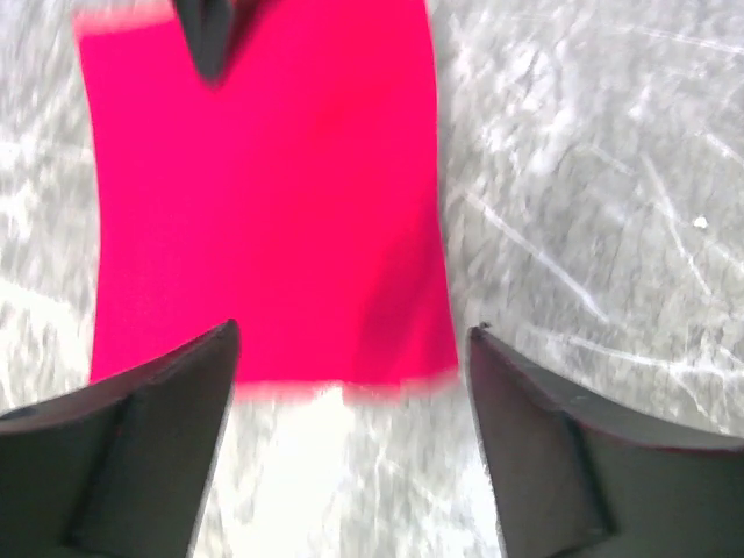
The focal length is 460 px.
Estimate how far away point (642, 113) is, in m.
0.286
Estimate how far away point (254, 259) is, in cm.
28.5
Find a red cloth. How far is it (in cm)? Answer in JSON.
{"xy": [270, 204], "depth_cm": 28.5}
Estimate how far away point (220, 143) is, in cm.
29.0
